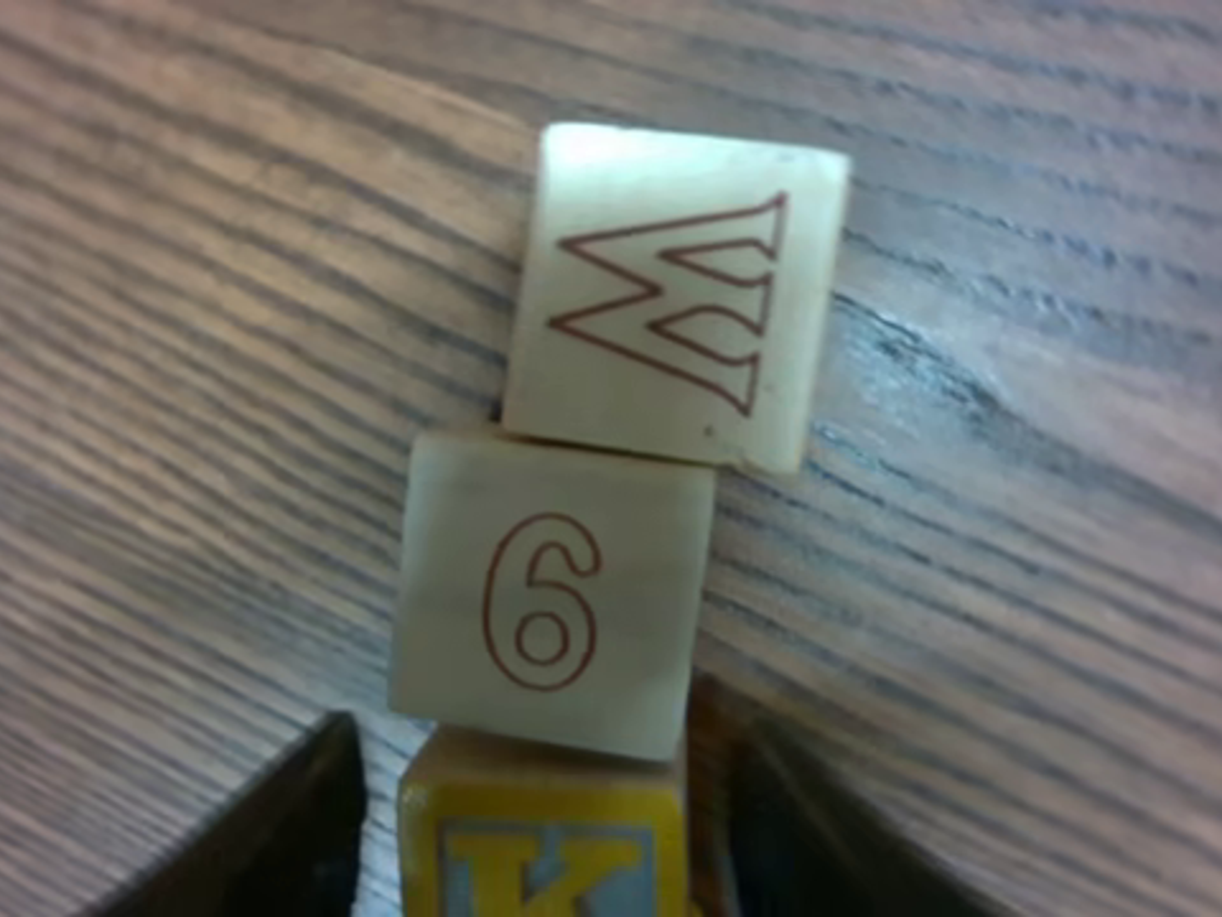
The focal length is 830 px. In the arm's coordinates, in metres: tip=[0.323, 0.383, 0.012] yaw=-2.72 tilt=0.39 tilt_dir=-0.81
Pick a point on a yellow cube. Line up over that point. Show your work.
Yellow cube: at (540, 826)
Where the gripper would land: (540, 758)
Offset right in the picture ≈ 0.002 m
Offset up in the picture ≈ -0.001 m
Picture right, in the arm's axes = (cos(yaw), sin(yaw)) = (cos(-2.72), sin(-2.72)) = (-0.912, -0.409)
Picture up, in the arm's axes = (-sin(yaw), cos(yaw)) = (0.409, -0.912)
Move = offset right × picture right + offset up × picture up = 0.002 × (-0.912, -0.409) + (-0.001) × (0.409, -0.912) = (-0.002, 0.000) m
New position = tip + move = (0.323, 0.383) + (-0.002, 0.000) = (0.321, 0.383) m
Length of the move = √((-0.002)² + 0.000²) = 0.002 m
Already lined up (within 0.02 m)? 0.002 < 0.02, so yes
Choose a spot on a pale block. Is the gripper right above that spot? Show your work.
Pale block: at (683, 243)
Where the gripper would land: (540, 758)
Offset right in the picture ≈ 0.015 m
Offset up in the picture ≈ 0.056 m
Picture right, in the arm's axes = (cos(yaw), sin(yaw)) = (cos(-2.72), sin(-2.72)) = (-0.912, -0.409)
Picture up, in the arm's axes = (-sin(yaw), cos(yaw)) = (0.409, -0.912)
Move = offset right × picture right + offset up × picture up = 0.015 × (-0.912, -0.409) + 0.056 × (0.409, -0.912) = (0.009, -0.057) m
New position = tip + move = (0.323, 0.383) + (0.009, -0.057) = (0.332, 0.326) m
Length of the move = √(0.009² + (-0.057)²) = 0.058 m
Lined up (within 0.02 m)? 0.058 ≥ 0.02, so no
